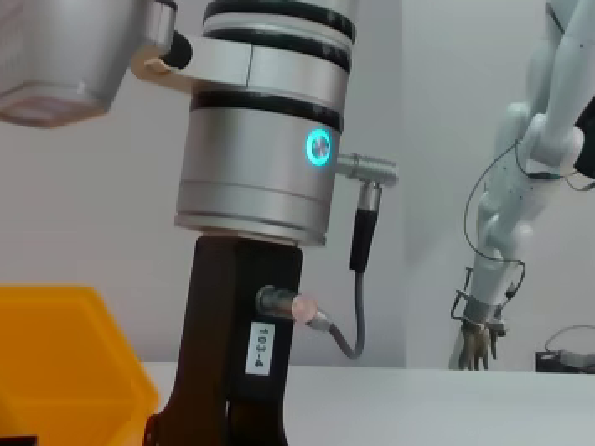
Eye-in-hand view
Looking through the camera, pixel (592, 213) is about 221 centimeters away.
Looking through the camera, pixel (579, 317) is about 226 centimeters away.
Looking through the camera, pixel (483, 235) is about 196 centimeters away.
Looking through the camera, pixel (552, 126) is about 183 centimeters away.
